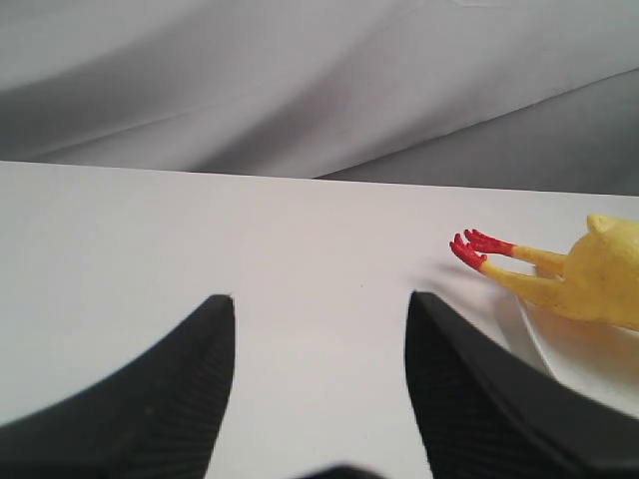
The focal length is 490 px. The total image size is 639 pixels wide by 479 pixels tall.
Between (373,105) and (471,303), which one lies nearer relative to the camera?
(471,303)

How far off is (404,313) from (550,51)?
51.2 centimetres

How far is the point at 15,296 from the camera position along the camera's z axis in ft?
1.38

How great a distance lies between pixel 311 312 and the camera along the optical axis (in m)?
0.42

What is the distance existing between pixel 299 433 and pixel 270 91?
1.807 feet

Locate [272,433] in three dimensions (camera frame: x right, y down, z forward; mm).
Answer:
(-30, 139, 318)

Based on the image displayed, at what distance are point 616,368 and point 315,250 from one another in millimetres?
275

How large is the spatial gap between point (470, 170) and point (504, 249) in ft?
1.31

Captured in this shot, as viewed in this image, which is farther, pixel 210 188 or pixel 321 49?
pixel 321 49

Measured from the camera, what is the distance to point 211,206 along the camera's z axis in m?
0.58

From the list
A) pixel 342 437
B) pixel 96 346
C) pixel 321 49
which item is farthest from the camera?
pixel 321 49

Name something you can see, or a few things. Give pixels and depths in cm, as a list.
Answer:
- chicken (599, 274): 37.5 cm
- plate (589, 364): 38.1 cm

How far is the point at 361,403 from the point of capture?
1.119ft

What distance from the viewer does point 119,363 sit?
361 mm

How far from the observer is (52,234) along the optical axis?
0.51 metres

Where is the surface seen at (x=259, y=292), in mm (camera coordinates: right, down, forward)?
(-53, 68, 441)

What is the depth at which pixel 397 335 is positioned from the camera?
0.40 metres

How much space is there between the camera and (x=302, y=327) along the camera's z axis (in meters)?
0.40
